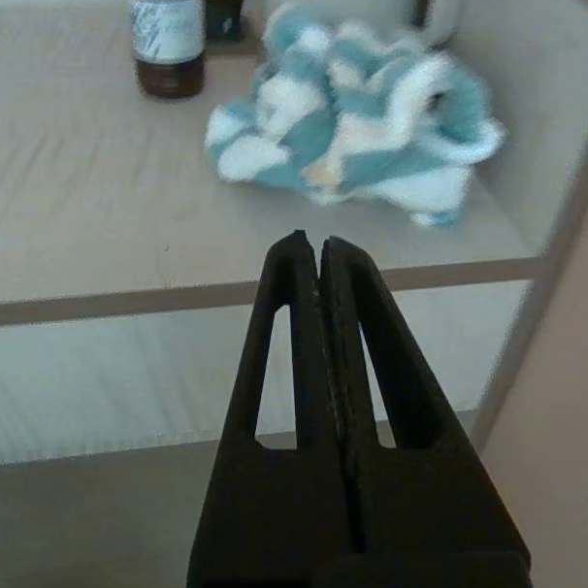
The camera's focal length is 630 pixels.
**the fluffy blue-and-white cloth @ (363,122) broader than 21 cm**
Nope

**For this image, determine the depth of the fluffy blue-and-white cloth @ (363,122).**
Close to 14.9 in.

